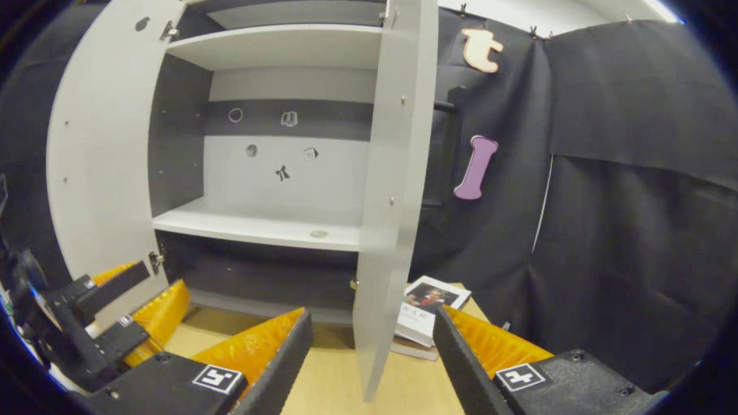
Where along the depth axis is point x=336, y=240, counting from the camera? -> Roughly 49.5 cm from the viewpoint.
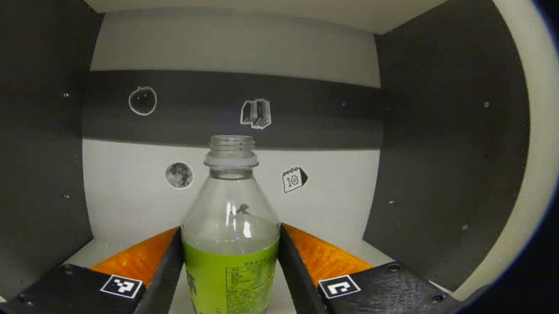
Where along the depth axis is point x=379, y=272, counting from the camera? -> Roughly 8.3 cm from the viewpoint.
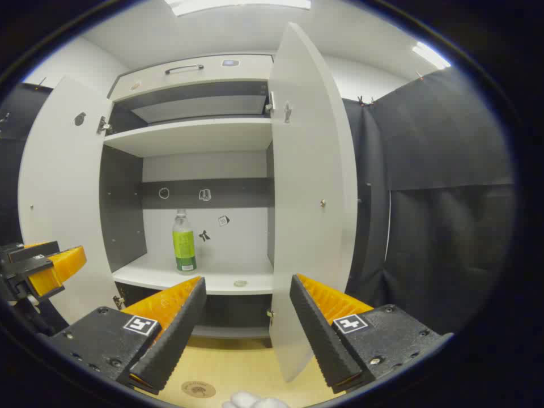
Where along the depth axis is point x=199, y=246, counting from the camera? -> Roughly 59.1 cm from the viewpoint.
